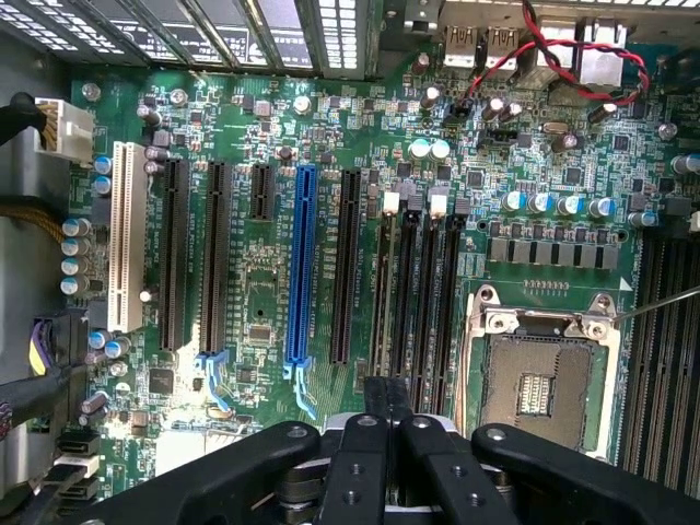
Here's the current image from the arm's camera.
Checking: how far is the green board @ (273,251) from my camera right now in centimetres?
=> 20.3cm.
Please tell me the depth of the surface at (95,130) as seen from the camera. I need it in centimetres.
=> 19.9cm.
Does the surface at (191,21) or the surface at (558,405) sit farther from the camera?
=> The surface at (558,405).
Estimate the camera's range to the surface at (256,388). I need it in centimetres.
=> 20.8cm.
